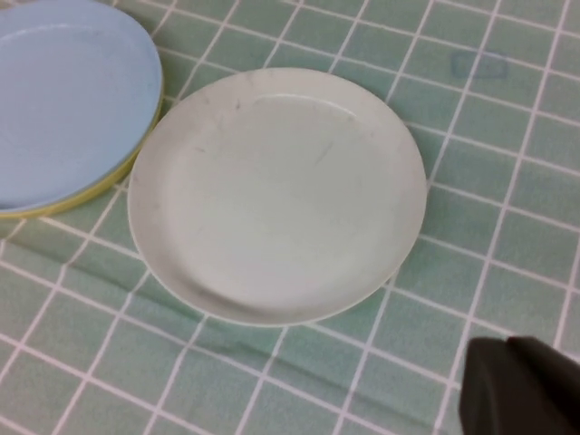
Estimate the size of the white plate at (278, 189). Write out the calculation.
Actual size ≈ 19.0 cm
Edges: (129, 197), (425, 197)
Apparent size = 425 - 129 = 296 px
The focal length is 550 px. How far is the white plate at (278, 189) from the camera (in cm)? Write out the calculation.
Depth = focal length × actual size / apparent size = 550 × 19.0 / 296 = 35.3 cm
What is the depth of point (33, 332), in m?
0.340
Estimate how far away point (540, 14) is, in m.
0.427
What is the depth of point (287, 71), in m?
0.398
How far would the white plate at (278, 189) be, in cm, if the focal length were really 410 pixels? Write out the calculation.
Depth = focal length × actual size / apparent size = 410 × 19.0 / 296 = 26.3 cm
